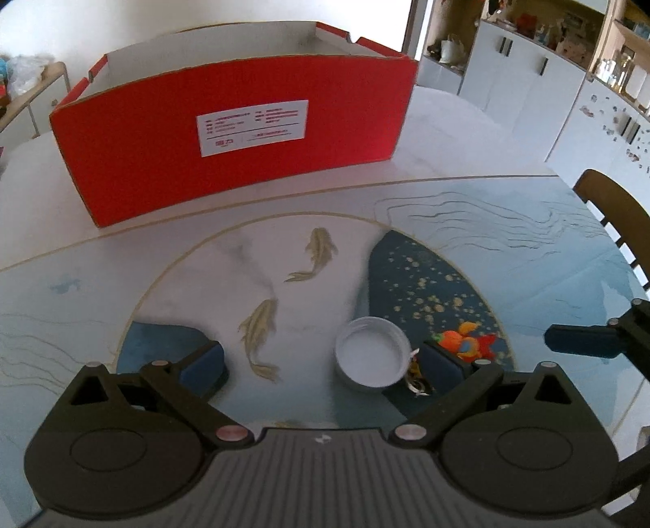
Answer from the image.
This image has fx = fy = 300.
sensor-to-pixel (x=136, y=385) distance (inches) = 3.1
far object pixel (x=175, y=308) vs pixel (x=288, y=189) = pixel (x=288, y=189)
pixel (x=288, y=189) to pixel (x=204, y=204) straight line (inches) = 2.7
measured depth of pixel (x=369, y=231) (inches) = 8.7
